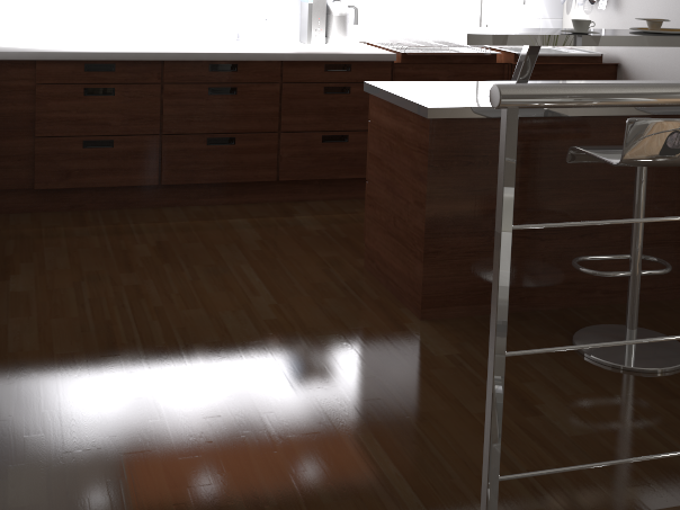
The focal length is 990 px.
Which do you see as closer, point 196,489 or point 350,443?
point 196,489

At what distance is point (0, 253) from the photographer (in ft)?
14.0

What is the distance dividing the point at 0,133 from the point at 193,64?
0.98m

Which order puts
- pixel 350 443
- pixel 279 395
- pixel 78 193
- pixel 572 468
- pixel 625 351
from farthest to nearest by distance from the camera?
pixel 78 193, pixel 625 351, pixel 279 395, pixel 350 443, pixel 572 468

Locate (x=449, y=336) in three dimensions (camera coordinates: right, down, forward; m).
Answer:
(0.39, 0.27, 3.63)

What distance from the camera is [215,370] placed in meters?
3.27

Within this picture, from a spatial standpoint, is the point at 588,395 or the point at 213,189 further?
the point at 213,189

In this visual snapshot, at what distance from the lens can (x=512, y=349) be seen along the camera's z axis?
3.54m

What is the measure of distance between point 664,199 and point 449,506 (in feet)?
6.15

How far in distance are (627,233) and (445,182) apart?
0.82m

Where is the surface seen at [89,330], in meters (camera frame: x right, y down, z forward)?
(-0.86, 0.25, 3.53)

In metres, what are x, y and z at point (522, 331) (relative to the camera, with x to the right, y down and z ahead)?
(0.66, 0.26, 3.70)

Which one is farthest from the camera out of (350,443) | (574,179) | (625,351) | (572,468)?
(574,179)

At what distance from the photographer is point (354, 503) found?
259 cm

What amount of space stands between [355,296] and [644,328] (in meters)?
1.08

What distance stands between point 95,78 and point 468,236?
212 centimetres

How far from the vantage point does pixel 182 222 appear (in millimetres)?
4848

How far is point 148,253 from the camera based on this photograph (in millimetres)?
4363

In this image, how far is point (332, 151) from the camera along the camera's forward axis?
526cm

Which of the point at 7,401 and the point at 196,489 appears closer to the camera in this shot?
the point at 196,489

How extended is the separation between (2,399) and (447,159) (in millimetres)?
1667

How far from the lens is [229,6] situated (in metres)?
5.35

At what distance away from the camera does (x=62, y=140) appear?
480 centimetres
